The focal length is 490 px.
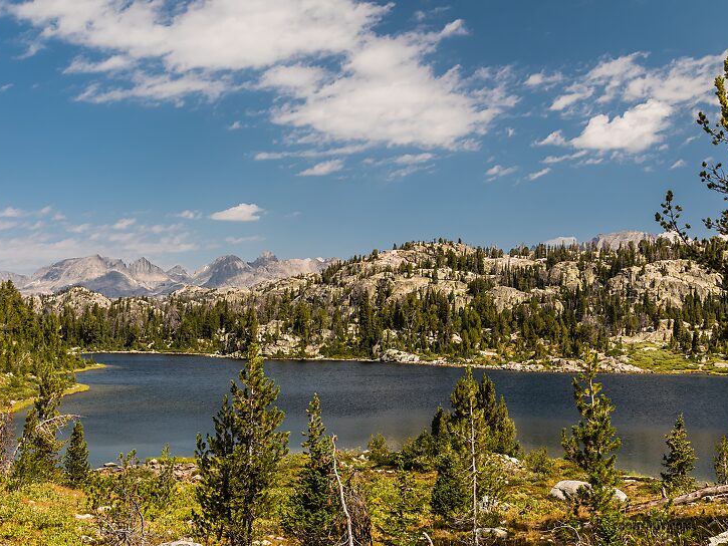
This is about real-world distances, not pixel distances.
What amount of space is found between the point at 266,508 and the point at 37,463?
96.5 ft

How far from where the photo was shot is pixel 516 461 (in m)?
60.8

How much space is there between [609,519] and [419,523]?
58.2ft

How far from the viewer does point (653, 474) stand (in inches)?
2377

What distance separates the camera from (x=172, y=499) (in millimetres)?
37359

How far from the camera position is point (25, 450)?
122 ft

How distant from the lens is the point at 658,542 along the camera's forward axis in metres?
22.0

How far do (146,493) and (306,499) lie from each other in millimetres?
10043

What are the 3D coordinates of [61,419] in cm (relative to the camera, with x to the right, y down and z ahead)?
(-2006, 969, 3218)

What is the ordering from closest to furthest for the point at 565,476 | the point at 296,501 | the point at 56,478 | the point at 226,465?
the point at 226,465 < the point at 296,501 < the point at 56,478 < the point at 565,476

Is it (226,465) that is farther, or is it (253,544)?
(253,544)

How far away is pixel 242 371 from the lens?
25.1 m

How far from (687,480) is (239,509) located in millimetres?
43553

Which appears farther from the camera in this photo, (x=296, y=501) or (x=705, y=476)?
(x=705, y=476)

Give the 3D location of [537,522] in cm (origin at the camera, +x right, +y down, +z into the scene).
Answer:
(1242, 1785, 3483)

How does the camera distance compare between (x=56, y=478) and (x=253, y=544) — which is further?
(x=56, y=478)

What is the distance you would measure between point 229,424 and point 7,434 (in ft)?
125

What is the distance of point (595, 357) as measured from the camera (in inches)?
995

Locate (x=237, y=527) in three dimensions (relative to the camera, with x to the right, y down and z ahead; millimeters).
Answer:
(-5941, 11936, 22778)

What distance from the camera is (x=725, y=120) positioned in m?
22.8

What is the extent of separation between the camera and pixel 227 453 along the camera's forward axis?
2384cm

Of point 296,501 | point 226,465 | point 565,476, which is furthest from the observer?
point 565,476

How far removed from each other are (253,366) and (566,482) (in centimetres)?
3369
